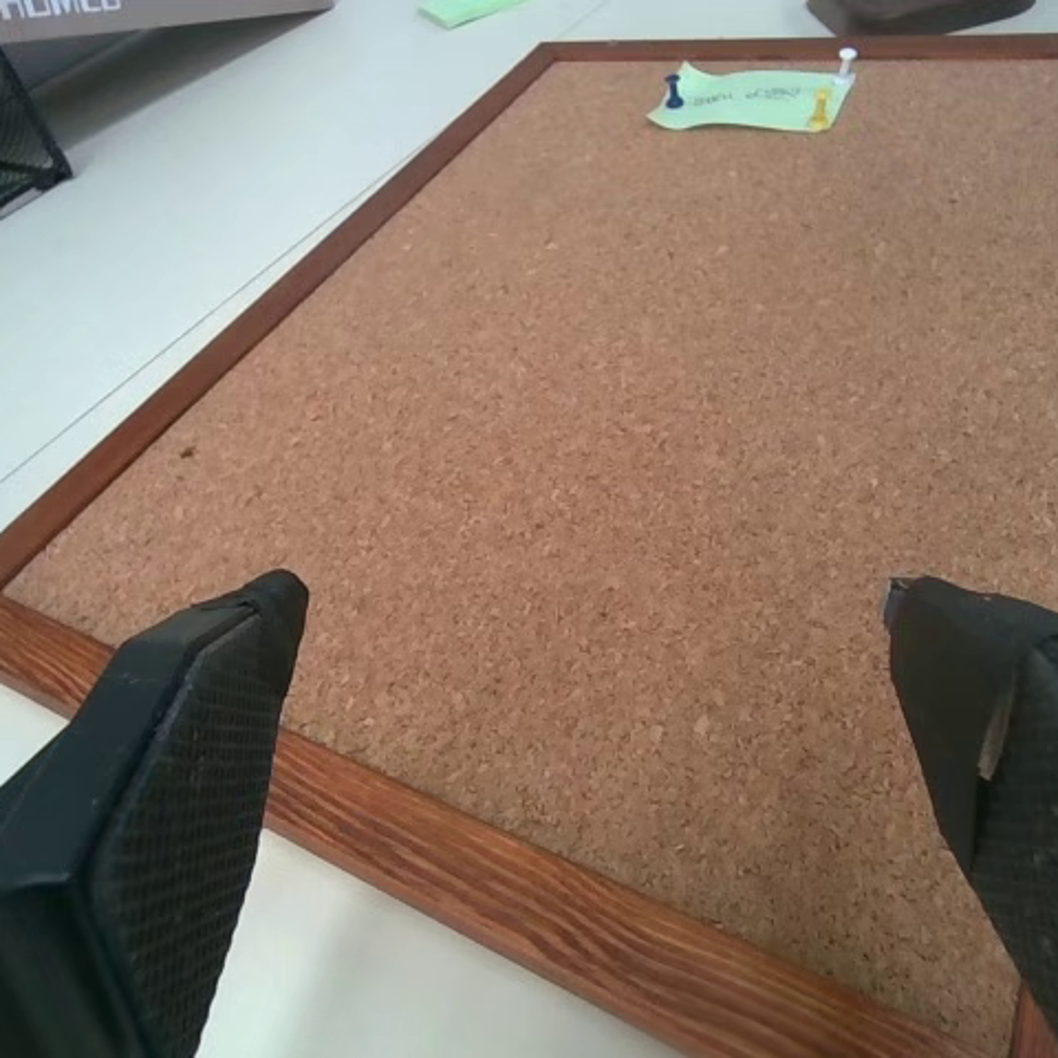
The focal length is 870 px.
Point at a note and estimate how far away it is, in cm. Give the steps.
Location: (785, 100)
Endpoints: (667, 96), (843, 100)
Size in the image = √((843 - 667)² + (100 - 96)²) = 176 px
Physical size ≈ 7.2 cm
Depth = focal length · physical size / size in the image = 870 · 7.2 / 176 = 35.6 cm
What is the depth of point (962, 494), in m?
0.19
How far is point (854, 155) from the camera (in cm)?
30.6
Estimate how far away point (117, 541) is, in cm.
24.4
